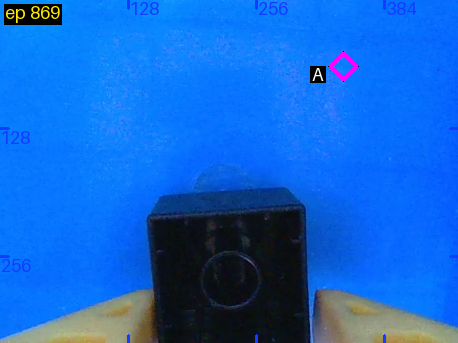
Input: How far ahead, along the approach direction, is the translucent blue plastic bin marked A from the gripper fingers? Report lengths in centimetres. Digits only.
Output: 3.3
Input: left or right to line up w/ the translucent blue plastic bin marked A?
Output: right
